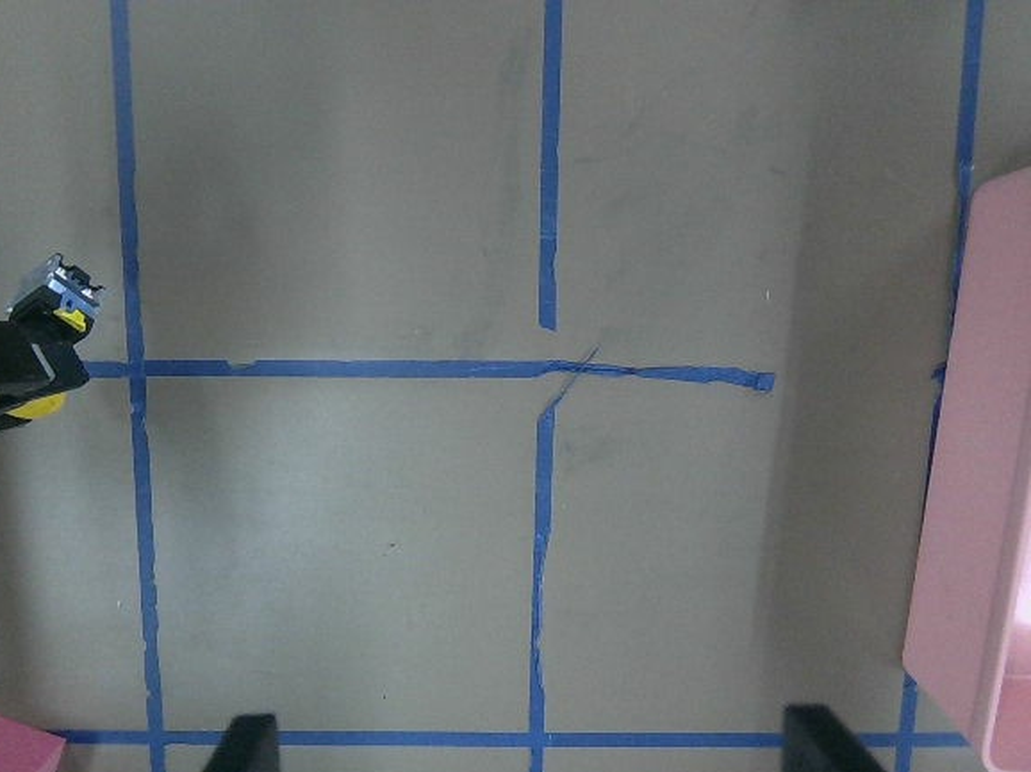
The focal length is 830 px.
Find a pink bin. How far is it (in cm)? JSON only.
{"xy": [969, 623], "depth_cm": 44.0}
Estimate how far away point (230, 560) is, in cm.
50.4
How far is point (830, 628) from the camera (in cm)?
51.0
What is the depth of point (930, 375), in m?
0.48
